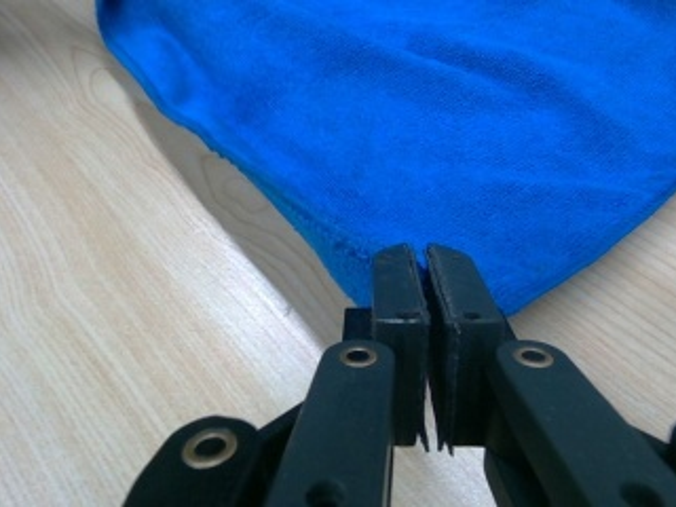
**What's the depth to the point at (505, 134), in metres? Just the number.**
0.193

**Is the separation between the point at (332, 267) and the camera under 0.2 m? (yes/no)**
yes

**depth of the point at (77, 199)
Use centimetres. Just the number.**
20.3

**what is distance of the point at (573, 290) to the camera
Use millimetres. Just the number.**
160

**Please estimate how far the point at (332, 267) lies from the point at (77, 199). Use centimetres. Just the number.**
11.9

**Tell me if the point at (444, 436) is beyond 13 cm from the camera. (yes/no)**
no

